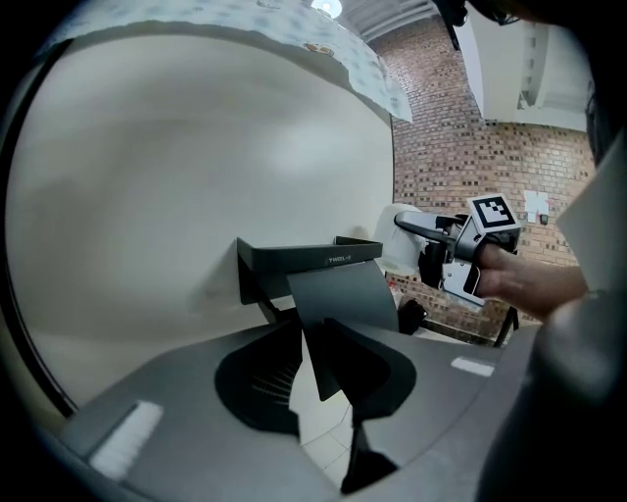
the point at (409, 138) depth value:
268.0 centimetres.
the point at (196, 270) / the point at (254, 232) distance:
8.7 centimetres.
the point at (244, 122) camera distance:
15.6 centimetres.
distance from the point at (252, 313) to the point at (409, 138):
437.6 centimetres.
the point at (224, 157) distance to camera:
15.3 centimetres.
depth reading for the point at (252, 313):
19.7 centimetres.
